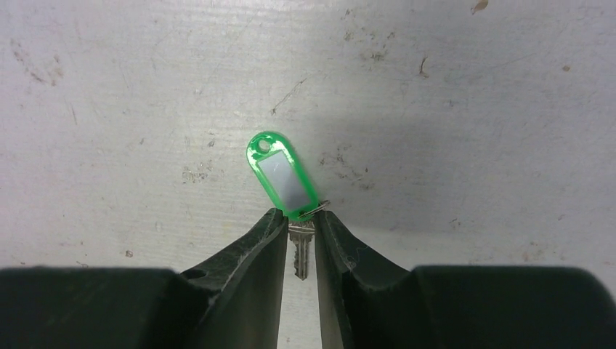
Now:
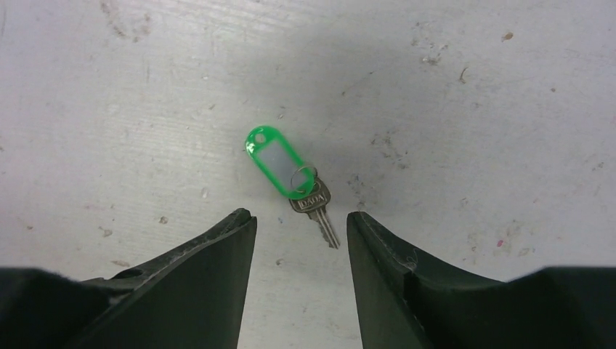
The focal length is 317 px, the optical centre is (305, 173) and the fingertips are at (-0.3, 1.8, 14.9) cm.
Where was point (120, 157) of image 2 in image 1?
[74, 197]
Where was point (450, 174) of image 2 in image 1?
[429, 192]
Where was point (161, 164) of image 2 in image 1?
[112, 201]
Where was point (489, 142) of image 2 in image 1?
[478, 148]
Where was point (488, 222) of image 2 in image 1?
[494, 245]
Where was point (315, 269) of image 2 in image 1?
[296, 301]
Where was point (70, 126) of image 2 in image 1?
[24, 172]
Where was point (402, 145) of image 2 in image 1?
[360, 161]
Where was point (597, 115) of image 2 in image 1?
out of view
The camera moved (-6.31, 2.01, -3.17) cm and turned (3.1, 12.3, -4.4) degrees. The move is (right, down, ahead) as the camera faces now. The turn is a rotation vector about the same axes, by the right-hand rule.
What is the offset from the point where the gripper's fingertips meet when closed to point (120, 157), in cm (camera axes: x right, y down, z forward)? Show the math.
In image 1: (74, 197)
Lens distortion: small
Corrected for the turn = (74, 197) rotated by (-3.1, -12.3, 4.4) degrees = (-56, 197)
Parallax in x = -56 − 120 = -176 px
Pixels from centre = -56 − 305 = -361 px
Depth = (focal length × move right − pixels from centre × move ahead) / parallax = (317 × (-6.31) − (-361) × (-3.17)) / (-176) = (-2000.27 − 1144.37) / (-176) = -3144.64 / (-176) = 17.9 cm
Right of the camera = (x − centre x) × depth / focal length = (120 − 305) × 17.9 / 317 = -10.4 cm
Down from the camera = (y − centre y) × depth / focal length = (157 − 173) × 17.9 / 317 = -0.9 cm
From the fingertips = (right, down, depth) − fingertips = (-10.4, -0.9, 17.9) − (-0.3, 1.8, 14.9) = (-10.1, -2.7, 3.0) cm
Between the fingers? no
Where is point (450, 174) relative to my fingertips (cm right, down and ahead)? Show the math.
In image 1: (429, 192)
Lens distortion: small
Corrected for the turn = (429, 192) rotated by (-3.1, -12.3, 4.4) degrees = (354, 214)
Parallax in x = 354 − 450 = -96 px
Pixels from centre = 354 − 305 = 49 px
Depth = (focal length × move right − pixels from centre × move ahead) / parallax = (317 × (-6.31) − 49 × (-3.17)) / (-96) = (-2000.27 − (-155.33)) / (-96) = -1844.94 / (-96) = 19.2 cm
Right of the camera = (x − centre x) × depth / focal length = (450 − 305) × 19.2 / 317 = 8.8 cm
Down from the camera = (y − centre y) × depth / focal length = (174 − 173) × 19.2 / 317 = 0.1 cm
From the fingertips = (right, down, depth) − fingertips = (8.8, 0.1, 19.2) − (-0.3, 1.8, 14.9) = (9.1, -1.7, 4.3) cm
Between the fingers? no
